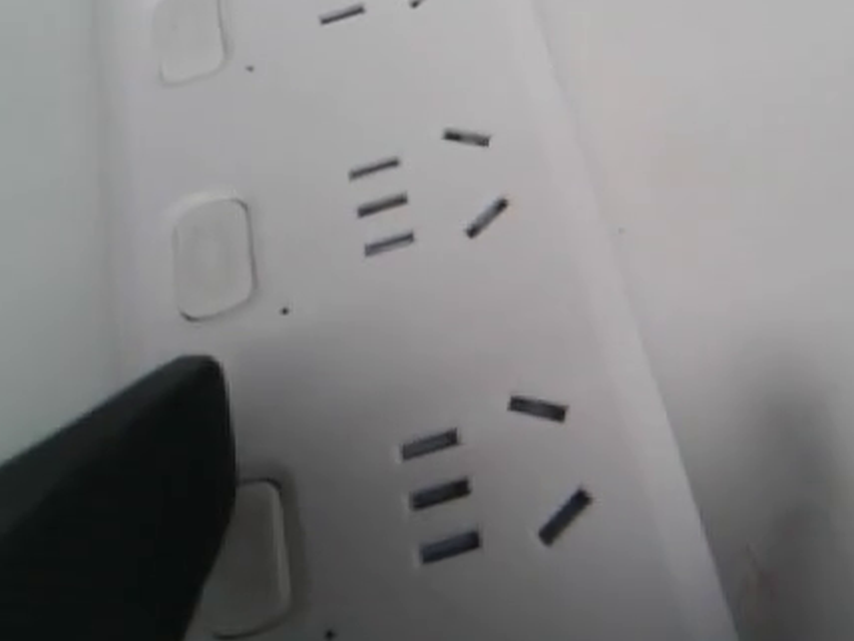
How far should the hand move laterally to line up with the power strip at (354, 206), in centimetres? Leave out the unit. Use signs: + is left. +2.6
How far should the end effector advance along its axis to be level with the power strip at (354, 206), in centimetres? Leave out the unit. 2.7
